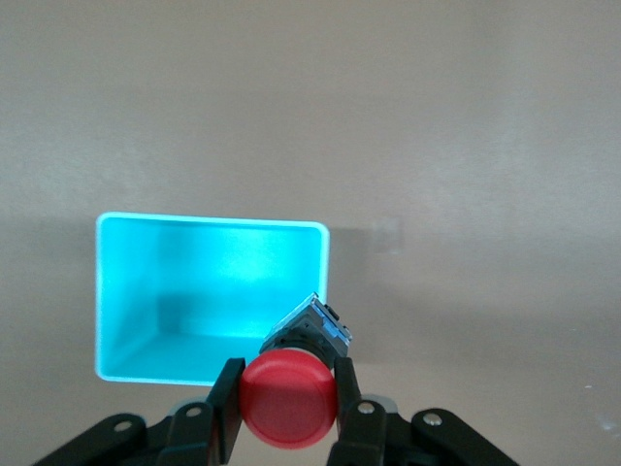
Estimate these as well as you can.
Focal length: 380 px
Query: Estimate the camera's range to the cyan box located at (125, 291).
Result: 26.0 cm
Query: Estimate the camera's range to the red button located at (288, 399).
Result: 13.2 cm
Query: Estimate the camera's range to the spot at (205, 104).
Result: 29.2 cm
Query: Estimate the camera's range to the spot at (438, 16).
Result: 28.6 cm
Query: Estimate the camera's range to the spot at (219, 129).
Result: 29.3 cm
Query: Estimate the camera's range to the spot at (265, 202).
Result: 29.8 cm
